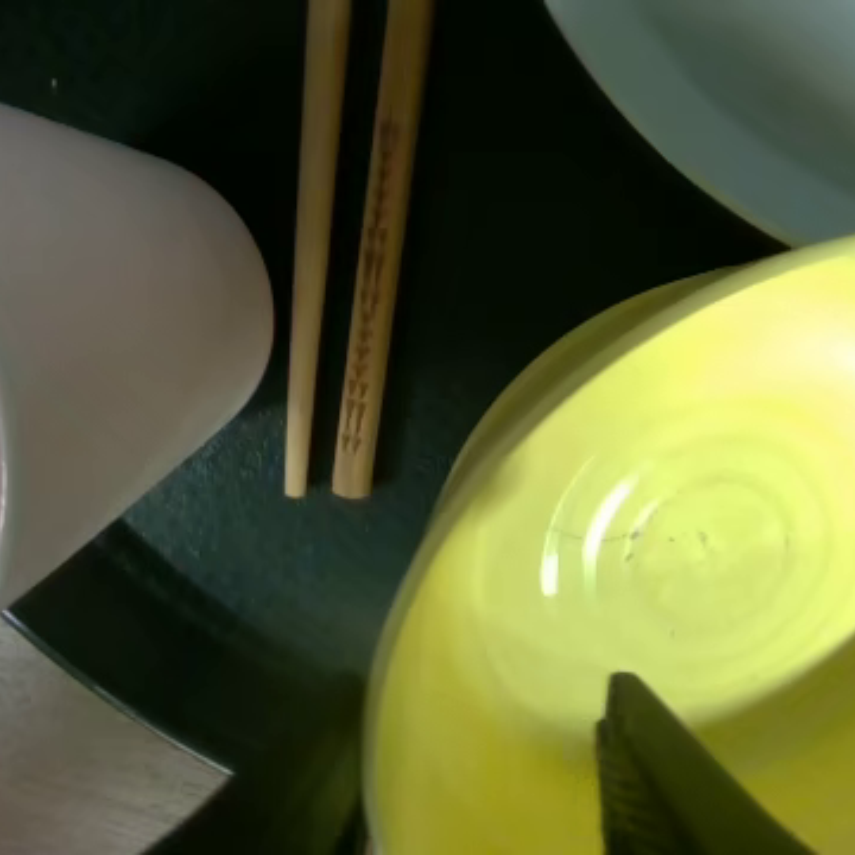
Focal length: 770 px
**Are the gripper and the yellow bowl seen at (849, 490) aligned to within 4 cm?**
no

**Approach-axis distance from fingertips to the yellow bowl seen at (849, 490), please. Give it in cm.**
5.4 cm ahead.

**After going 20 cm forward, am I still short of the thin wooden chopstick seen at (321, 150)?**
no

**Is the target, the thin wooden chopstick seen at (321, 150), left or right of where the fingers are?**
My answer: left.

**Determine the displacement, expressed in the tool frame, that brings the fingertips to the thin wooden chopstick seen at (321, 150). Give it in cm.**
Go 3.0 cm to the left, 5.8 cm up and 7.8 cm forward.

